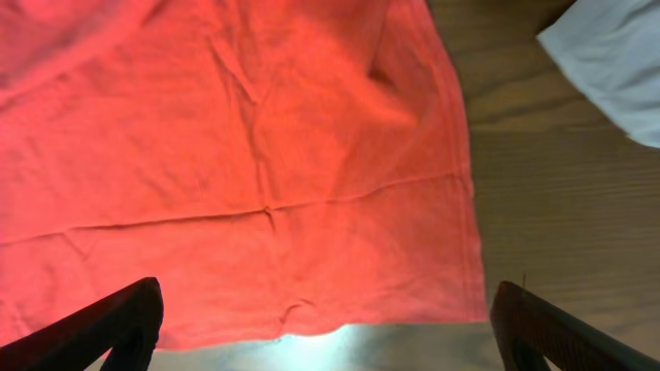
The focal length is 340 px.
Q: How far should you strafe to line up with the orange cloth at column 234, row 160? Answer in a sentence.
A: Measured sideways from the fingers, the position of the orange cloth at column 234, row 160 is 7.3 cm to the left.
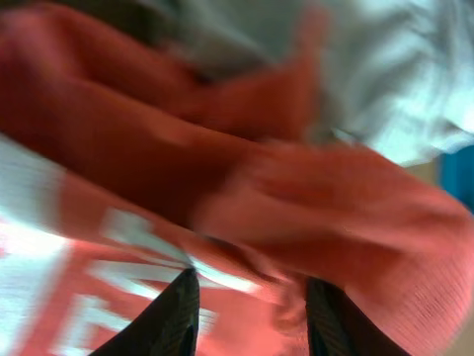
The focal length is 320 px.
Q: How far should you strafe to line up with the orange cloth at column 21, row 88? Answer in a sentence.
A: Measured sideways from the fingers, the position of the orange cloth at column 21, row 88 is 8.6 cm to the left.
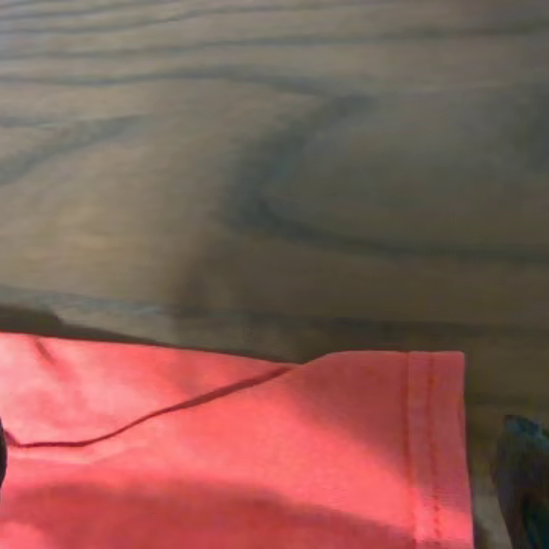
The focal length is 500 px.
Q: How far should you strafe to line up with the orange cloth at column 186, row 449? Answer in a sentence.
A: Measured sideways from the fingers, the position of the orange cloth at column 186, row 449 is 1.7 cm to the left.
